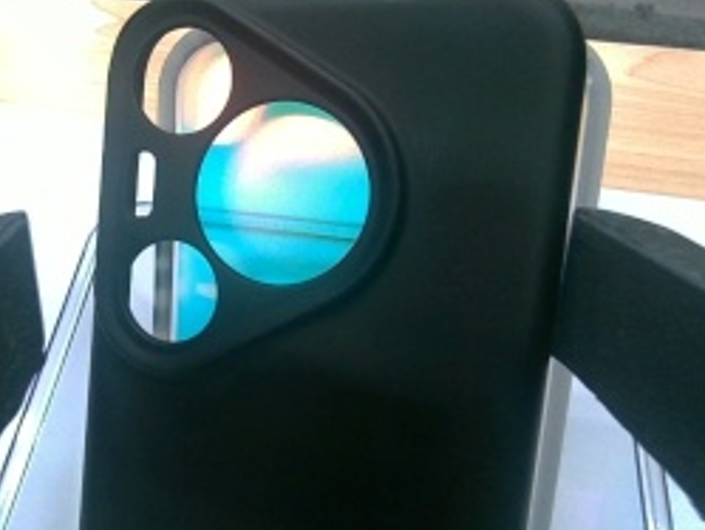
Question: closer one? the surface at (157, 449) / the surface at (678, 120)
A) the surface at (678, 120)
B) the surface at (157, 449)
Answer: B

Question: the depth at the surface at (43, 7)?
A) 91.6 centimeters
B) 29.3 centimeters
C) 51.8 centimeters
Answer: B

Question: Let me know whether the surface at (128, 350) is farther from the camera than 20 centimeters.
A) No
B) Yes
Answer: A

